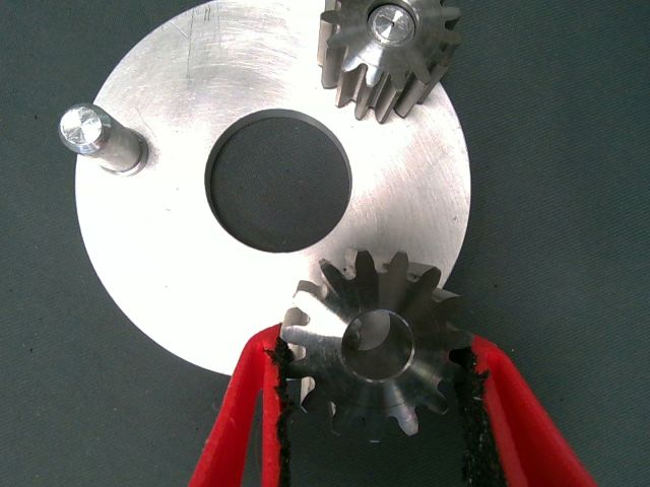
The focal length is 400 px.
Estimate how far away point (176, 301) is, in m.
0.132
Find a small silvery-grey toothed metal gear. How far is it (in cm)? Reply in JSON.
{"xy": [373, 355], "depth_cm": 8.3}
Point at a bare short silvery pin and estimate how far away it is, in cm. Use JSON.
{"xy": [96, 137], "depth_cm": 10.7}
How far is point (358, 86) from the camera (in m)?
0.125
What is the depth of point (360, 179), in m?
0.138
